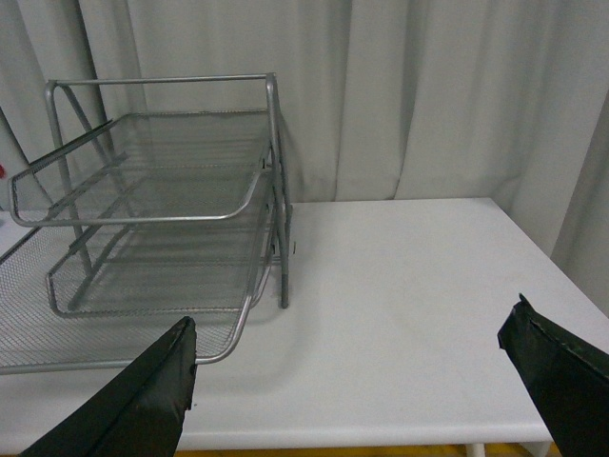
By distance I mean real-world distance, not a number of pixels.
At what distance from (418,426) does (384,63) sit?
50.1 cm

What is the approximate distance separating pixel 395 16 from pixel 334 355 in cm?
48.2

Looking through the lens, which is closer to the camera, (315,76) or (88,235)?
(88,235)

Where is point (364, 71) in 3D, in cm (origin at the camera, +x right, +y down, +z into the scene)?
(9.4, -25.2, 58.9)

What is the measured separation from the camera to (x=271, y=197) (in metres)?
0.50

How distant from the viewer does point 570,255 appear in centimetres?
68.7

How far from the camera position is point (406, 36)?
0.57m

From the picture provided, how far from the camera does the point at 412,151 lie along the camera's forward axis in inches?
26.06

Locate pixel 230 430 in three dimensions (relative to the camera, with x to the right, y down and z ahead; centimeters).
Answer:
(-6.8, 18.3, 34.8)

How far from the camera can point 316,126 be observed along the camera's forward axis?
64.0 cm

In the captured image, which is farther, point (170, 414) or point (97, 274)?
point (97, 274)

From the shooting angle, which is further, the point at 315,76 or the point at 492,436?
the point at 315,76

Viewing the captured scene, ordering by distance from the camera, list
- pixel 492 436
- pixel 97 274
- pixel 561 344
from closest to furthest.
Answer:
pixel 561 344 < pixel 492 436 < pixel 97 274

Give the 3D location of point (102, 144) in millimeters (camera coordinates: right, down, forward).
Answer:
(-300, -132, 557)

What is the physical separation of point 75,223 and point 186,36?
1.125 feet

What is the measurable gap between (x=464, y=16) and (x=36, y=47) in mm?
637

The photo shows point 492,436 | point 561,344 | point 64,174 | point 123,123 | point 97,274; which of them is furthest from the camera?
point 123,123

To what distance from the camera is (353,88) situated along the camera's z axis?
60.3cm

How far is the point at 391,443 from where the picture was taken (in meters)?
0.34

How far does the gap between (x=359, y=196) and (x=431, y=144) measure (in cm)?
15.7

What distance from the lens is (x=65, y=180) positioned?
0.45 meters

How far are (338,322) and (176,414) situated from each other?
1.271ft

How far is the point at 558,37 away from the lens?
56.1 centimetres
